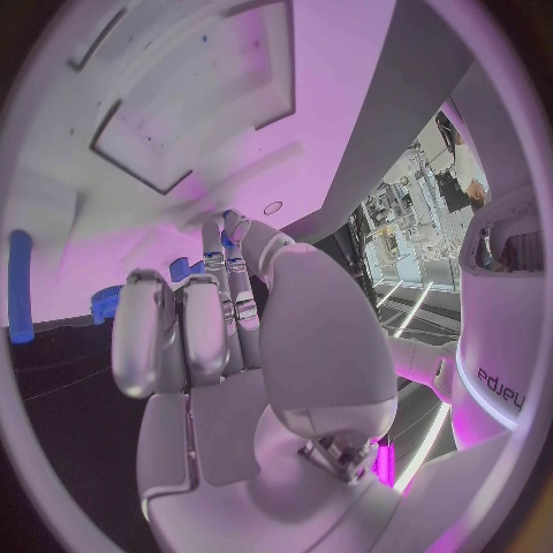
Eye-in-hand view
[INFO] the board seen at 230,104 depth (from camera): 0.04m
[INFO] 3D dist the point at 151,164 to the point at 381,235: 3.68m
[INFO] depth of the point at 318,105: 0.07m
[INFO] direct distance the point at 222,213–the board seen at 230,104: 0.09m
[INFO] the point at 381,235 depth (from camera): 2.77m
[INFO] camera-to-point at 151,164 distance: 0.04m
